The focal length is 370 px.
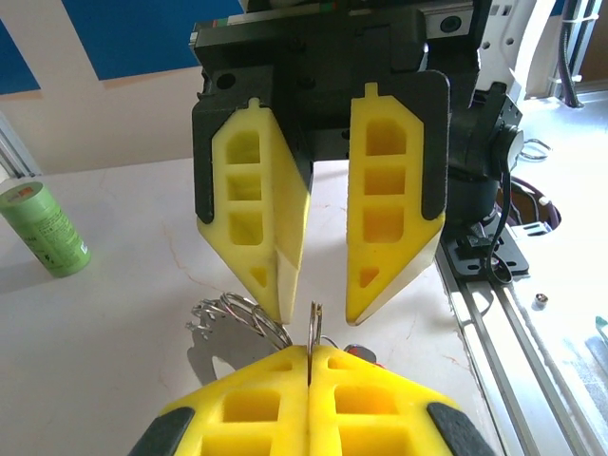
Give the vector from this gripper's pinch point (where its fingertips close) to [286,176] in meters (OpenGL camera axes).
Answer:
(-0.008, 0.052, -0.031)

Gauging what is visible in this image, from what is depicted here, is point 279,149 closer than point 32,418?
Yes

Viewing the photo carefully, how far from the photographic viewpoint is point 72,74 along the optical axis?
2.123 feet

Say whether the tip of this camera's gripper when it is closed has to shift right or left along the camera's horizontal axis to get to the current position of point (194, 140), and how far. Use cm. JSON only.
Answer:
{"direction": "left", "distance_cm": 3.6}

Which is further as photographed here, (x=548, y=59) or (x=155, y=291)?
(x=548, y=59)

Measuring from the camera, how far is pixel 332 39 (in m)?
0.112

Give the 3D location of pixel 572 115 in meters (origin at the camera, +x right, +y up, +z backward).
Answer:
(0.417, 0.175, -0.576)

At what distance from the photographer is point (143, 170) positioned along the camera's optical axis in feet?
2.084

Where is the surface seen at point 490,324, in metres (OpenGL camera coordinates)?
(0.161, -0.084, -0.321)

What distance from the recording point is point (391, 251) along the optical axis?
0.100 metres

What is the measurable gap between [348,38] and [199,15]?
0.582 m

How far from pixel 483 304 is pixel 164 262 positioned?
34.6 centimetres

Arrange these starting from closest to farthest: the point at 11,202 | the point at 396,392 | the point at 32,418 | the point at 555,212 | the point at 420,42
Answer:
the point at 396,392
the point at 420,42
the point at 32,418
the point at 11,202
the point at 555,212

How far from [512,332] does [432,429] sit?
11.93 inches

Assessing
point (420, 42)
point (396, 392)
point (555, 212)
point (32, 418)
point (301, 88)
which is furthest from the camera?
point (555, 212)

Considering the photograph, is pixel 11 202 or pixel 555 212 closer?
pixel 11 202

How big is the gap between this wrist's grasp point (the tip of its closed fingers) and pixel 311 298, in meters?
0.280

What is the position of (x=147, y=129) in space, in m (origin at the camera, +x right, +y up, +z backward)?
(-0.298, 0.186, -0.707)

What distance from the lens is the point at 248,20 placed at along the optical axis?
0.122 metres

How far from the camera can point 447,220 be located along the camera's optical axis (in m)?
0.403

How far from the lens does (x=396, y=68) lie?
0.103 m

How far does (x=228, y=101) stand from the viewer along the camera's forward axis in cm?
11.6

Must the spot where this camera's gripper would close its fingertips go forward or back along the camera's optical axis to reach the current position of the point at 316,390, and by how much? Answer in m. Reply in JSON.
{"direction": "back", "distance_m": 0.024}

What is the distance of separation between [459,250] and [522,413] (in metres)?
0.163

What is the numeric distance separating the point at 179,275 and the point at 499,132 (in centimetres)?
35.4

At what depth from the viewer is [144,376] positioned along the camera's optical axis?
1.079 feet

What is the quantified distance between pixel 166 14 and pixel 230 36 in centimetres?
57.9
